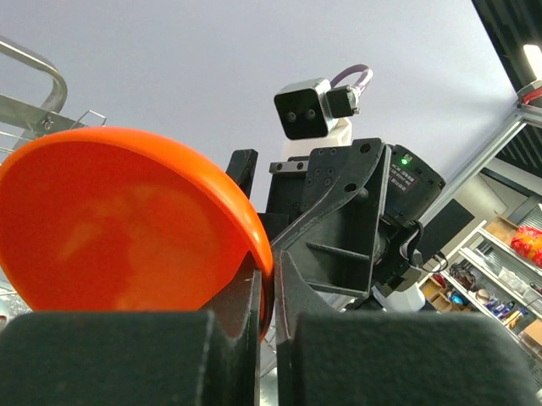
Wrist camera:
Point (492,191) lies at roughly 3835 millimeters from the camera.
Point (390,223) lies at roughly 320 millimeters from the camera.
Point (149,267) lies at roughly 180 millimeters from the camera.
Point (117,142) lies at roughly 114 millimeters from the camera.
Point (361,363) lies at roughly 31 millimeters from the camera.
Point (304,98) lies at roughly 284 millimeters from the camera.
